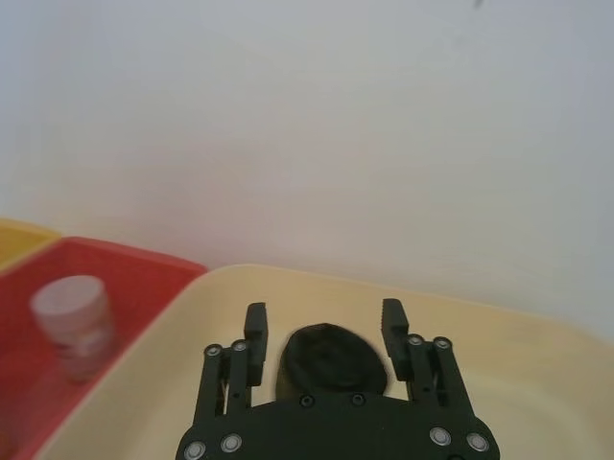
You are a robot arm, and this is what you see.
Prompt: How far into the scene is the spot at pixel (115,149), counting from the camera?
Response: About 47.5 centimeters from the camera.

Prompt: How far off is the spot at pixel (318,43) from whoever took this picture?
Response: About 33.0 centimeters from the camera.

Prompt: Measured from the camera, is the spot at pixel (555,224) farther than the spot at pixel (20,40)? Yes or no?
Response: no

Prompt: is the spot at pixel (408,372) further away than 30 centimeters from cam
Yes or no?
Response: no

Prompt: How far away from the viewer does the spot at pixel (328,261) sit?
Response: About 43.8 centimeters.

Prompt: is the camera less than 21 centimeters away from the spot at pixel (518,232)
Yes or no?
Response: no

